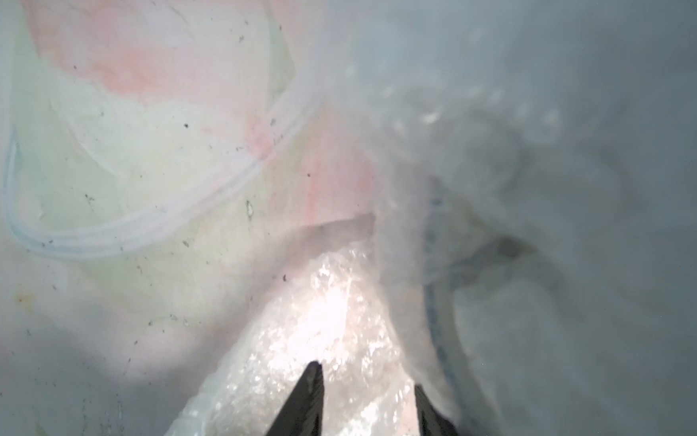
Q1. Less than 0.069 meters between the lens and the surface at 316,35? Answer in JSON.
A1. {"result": false}

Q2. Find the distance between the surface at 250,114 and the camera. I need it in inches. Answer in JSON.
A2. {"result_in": 5.0}

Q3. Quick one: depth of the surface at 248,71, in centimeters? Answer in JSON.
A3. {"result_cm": 12.2}

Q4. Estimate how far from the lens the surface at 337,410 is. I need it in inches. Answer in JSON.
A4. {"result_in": 5.4}

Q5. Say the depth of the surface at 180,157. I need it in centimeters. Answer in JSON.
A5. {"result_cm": 14.3}

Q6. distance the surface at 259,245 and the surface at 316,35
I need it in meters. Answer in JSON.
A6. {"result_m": 0.094}

